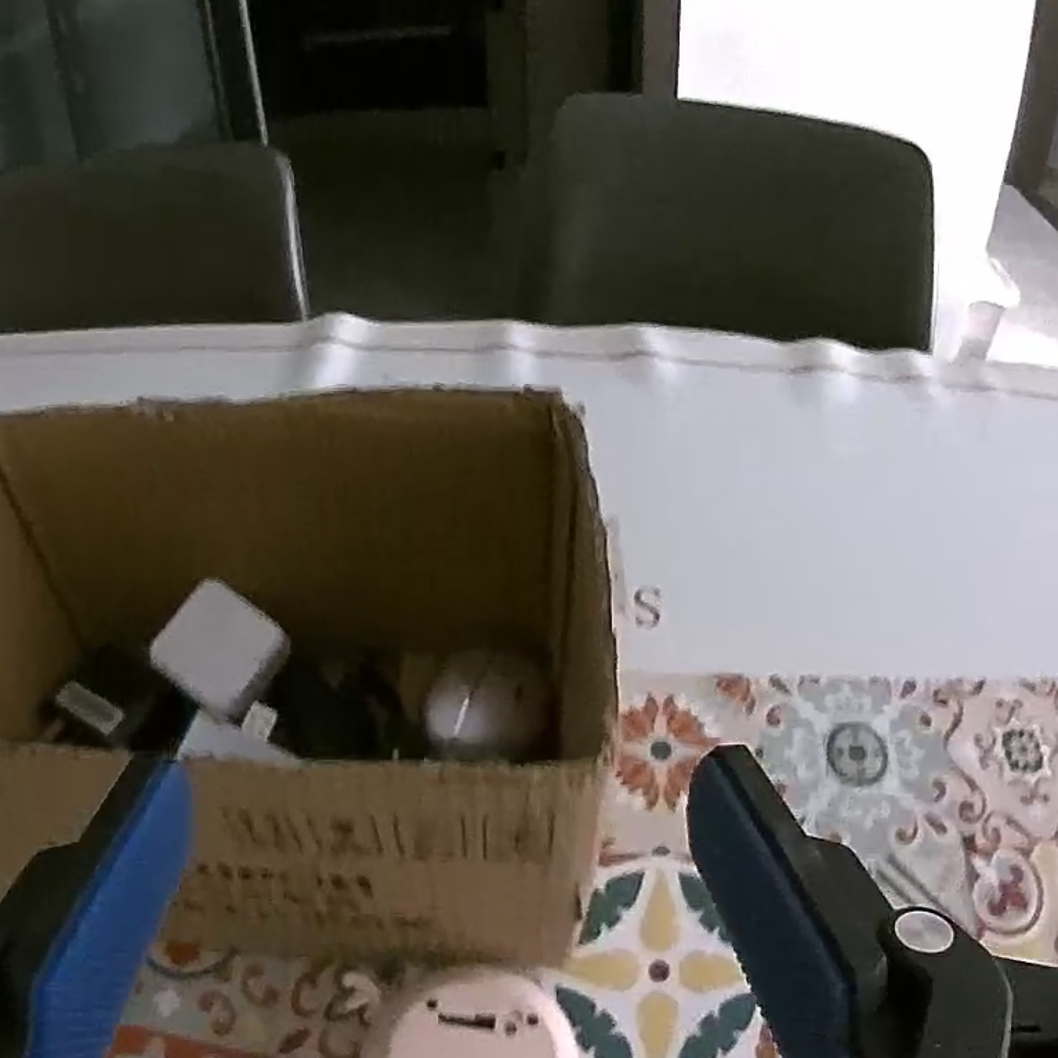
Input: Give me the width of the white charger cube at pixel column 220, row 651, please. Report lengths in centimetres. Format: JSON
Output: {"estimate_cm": 4.7}
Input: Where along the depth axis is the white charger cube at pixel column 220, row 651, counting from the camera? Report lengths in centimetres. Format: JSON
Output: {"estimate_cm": 32.6}
